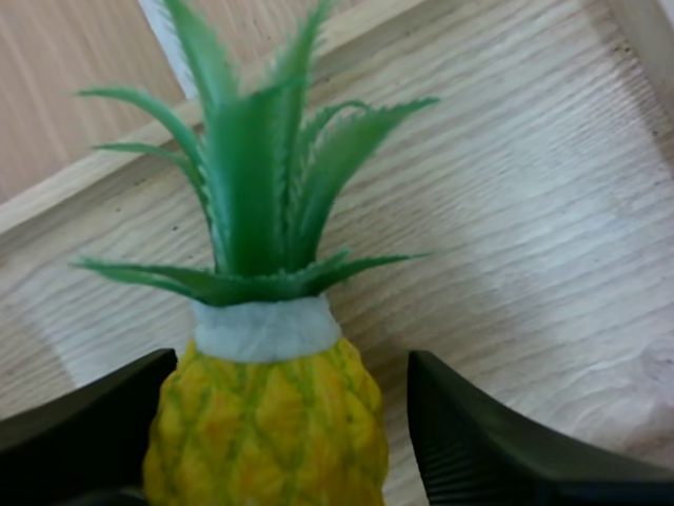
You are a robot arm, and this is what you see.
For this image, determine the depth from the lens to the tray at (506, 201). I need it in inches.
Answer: Close to 4.9 in.
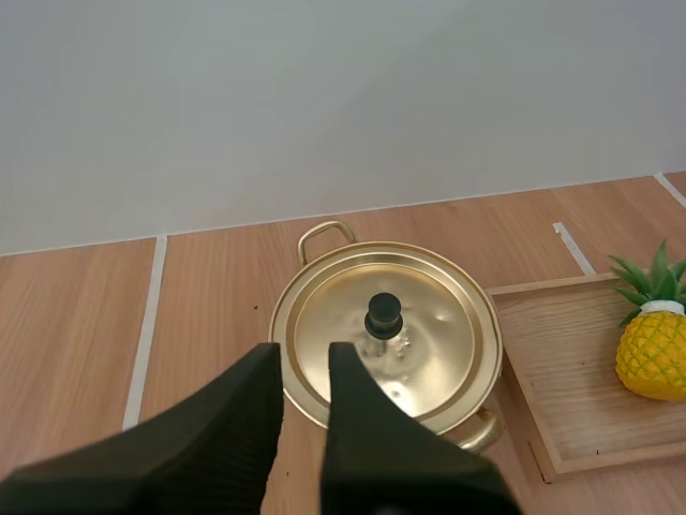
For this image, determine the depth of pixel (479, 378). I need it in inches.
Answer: Close to 11.1 in.
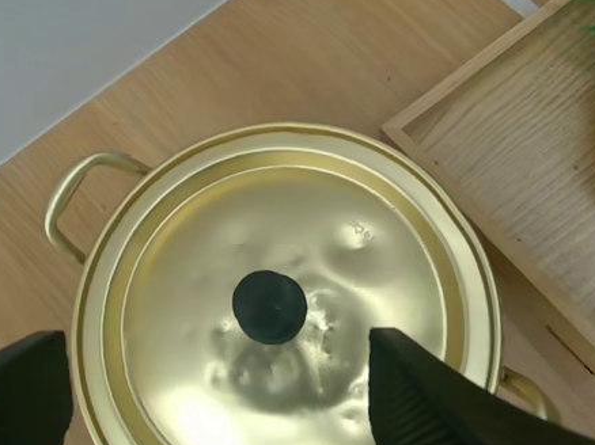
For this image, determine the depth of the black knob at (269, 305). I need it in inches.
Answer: Close to 7.3 in.
